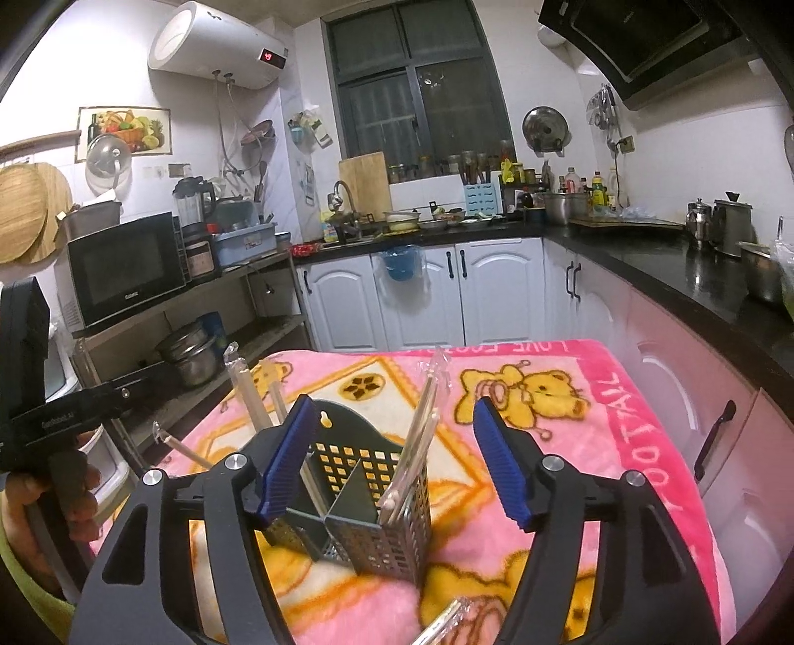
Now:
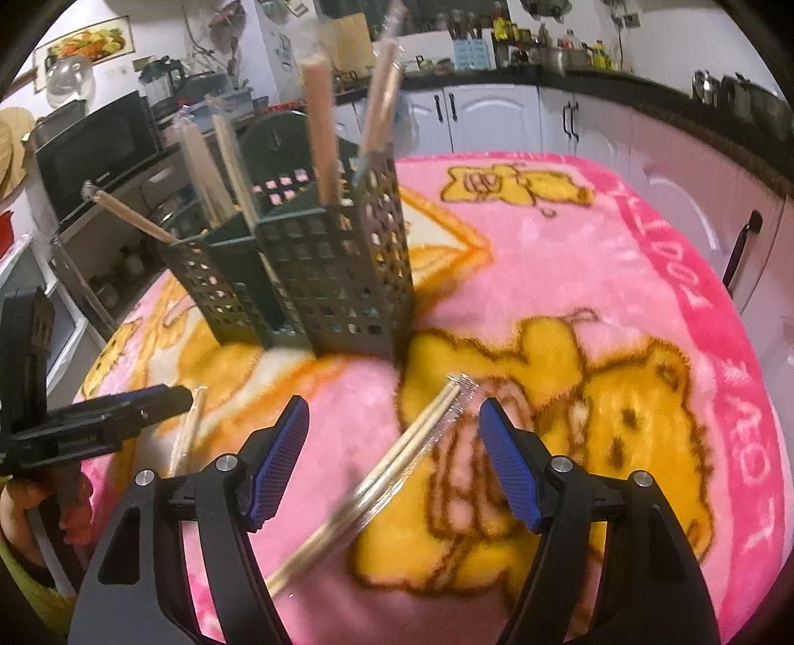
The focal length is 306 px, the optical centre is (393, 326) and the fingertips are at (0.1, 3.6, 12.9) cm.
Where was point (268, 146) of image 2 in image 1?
[321, 422]
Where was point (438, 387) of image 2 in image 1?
[446, 603]
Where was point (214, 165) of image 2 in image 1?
[260, 398]
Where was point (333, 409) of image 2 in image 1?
[373, 613]
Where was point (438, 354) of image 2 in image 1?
[447, 581]
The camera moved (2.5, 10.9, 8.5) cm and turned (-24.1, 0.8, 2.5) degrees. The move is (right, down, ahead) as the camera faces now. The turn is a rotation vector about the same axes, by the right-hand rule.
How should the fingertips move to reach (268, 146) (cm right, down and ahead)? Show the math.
In image 1: (321, 422)
Lens distortion: too large to triangulate
Depth ≈ 18.1 cm
Right of the camera ≈ -9.2 cm
Down from the camera ≈ -13.2 cm
From the fingertips = (right, down, depth) - fingertips = (-9.2, -13.2, 18.1) - (0.1, 3.6, 12.9) = (-9.3, -16.8, 5.2) cm
Is that point where the fingertips would close? no
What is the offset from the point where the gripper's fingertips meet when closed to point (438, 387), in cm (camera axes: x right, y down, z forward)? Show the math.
In image 1: (446, 603)
Lens distortion: too large to triangulate
Depth ≈ 18.0 cm
Right of the camera = (x - centre x) · depth / focal length = (438 - 393) · 18.0 / 306 = 2.6 cm
Down from the camera = (y - centre y) · depth / focal length = (387 - 326) · 18.0 / 306 = 3.6 cm
From the fingertips = (right, down, depth) - fingertips = (2.6, 3.6, 18.0) - (0.1, 3.6, 12.9) = (2.5, 0.0, 5.1) cm
Is that point where the fingertips would close? no
